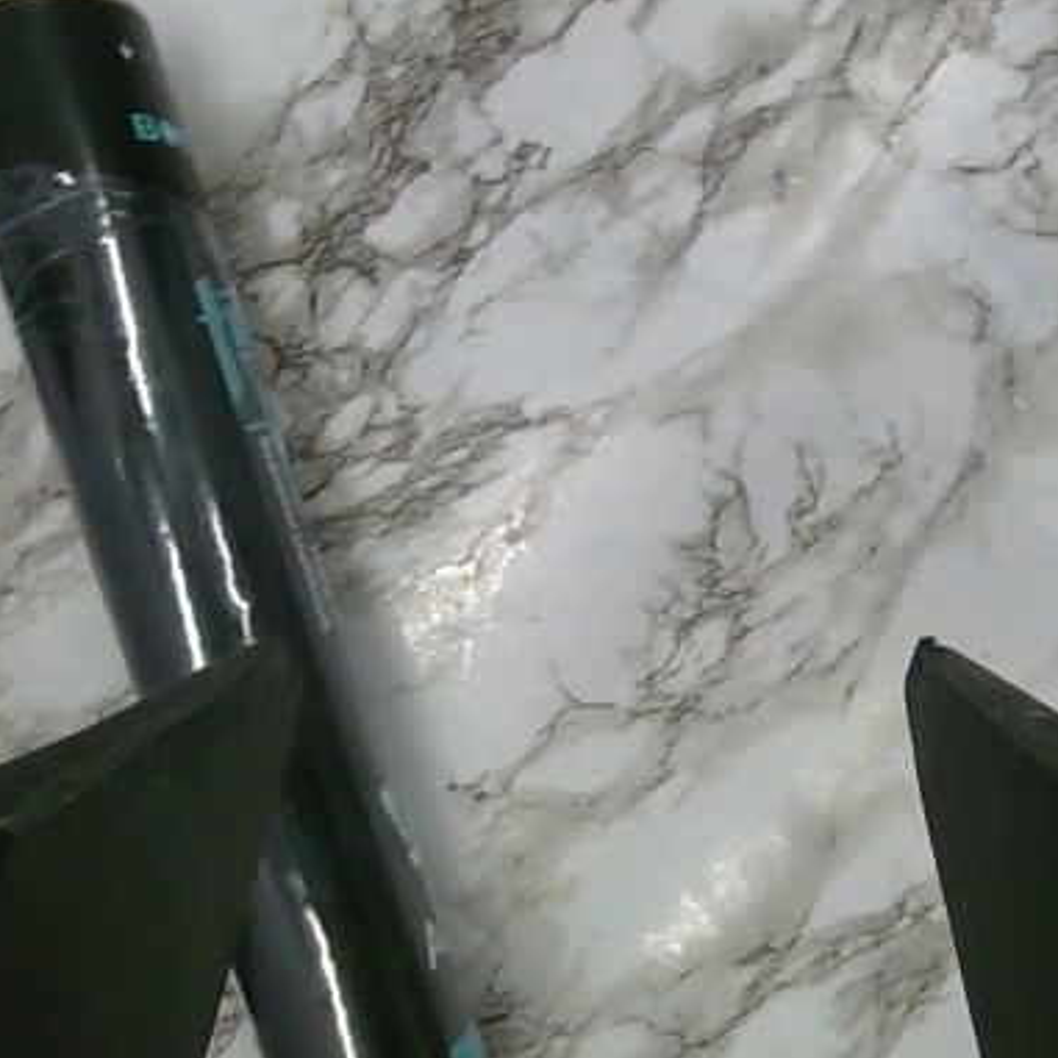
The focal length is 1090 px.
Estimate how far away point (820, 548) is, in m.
0.38
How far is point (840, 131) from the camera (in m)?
0.37
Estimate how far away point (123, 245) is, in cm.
31.8
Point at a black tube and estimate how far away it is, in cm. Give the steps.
Location: (54, 87)
Edge pixels: (120, 633), (320, 566)
Size in pixels = √((320 - 120)² + (633 - 566)²) = 211 px
True size ≈ 6.1 cm
Distance from the camera = focal length × true size / size in pixels = 1090 × 6.1 / 211 = 31.5 cm
